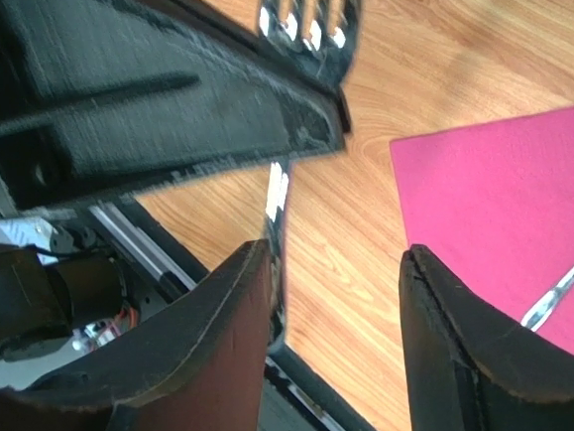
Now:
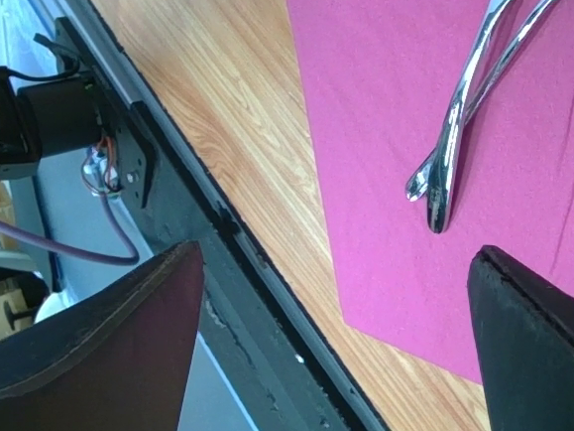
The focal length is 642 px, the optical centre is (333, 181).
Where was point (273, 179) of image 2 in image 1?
[360, 329]
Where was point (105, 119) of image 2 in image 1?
[130, 291]
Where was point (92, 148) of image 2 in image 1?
[107, 320]
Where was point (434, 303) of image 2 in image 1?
hidden
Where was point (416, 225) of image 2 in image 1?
hidden
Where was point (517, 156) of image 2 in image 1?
out of view
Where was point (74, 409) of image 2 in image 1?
on the gripper
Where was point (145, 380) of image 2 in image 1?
on the gripper
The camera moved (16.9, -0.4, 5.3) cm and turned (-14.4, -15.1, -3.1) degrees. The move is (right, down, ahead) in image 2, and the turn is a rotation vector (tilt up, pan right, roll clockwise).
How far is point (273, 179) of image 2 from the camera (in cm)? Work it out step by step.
Match in image 1: (360, 329)
Lens distortion: small
Corrected for the turn = (360, 329) rotated by (14.4, 15.1, 3.1) degrees = (529, 173)
Shift in x = 529 − 273 = 256 px
Pixels from centre = 529 − 333 = 196 px
Depth = (focal length × move right − pixels from centre × move ahead) ÷ shift = (642 × 16.9 − 196 × 5.3) ÷ 256 = (10849.8 − 1038.8) ÷ 256 = 9811 ÷ 256 = 38.3 cm
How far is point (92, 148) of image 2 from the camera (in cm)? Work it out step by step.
Match in image 1: (107, 320)
Lens distortion: small
Corrected for the turn = (107, 320) rotated by (14.4, 15.1, 3.1) degrees = (286, 146)
Shift in x = 286 − 92 = 194 px
Pixels from centre = 286 − 333 = -47 px
Depth = (focal length × move right − pixels from centre × move ahead) ÷ shift = (642 × 16.9 − (-47) × 5.3) ÷ 194 = (10849.8 − (-249.1)) ÷ 194 = 11098.9 ÷ 194 = 57.2 cm
